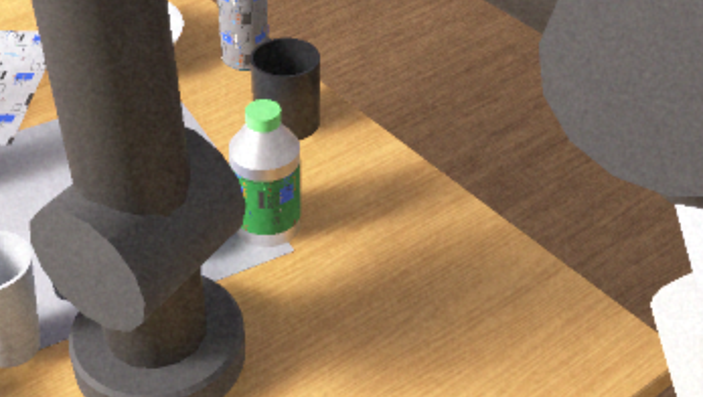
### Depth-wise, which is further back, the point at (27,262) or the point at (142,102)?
The point at (27,262) is farther.

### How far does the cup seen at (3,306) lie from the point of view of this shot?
It's about 78.3 centimeters away.

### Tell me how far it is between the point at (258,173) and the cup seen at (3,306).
They're about 23.7 centimeters apart.

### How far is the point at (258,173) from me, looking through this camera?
Roughly 88.9 centimeters.

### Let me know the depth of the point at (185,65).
Roughly 116.0 centimeters from the viewpoint.

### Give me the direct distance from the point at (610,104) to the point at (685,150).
Estimated: 3.4 centimeters.

